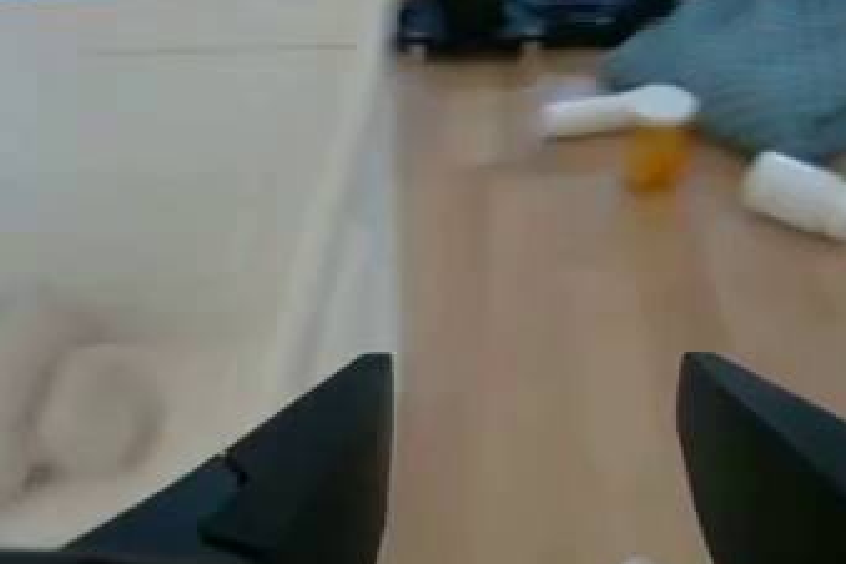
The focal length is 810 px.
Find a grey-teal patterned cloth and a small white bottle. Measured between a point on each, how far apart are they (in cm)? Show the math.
Grey-teal patterned cloth: at (794, 63), depth: about 62.5 cm
Small white bottle: at (794, 190), depth: about 53.2 cm
Gap across the image: about 11.4 cm
Depth gap = 62.5 - 53.2 = 9.3 cm
Straight-line distance = sqrt(gap across the image^2 + depth gap^2) = sqrt(11.4^2 + 9.3^2) = 14.7 cm
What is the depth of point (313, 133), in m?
0.389
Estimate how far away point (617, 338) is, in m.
0.481
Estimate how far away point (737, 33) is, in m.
0.675
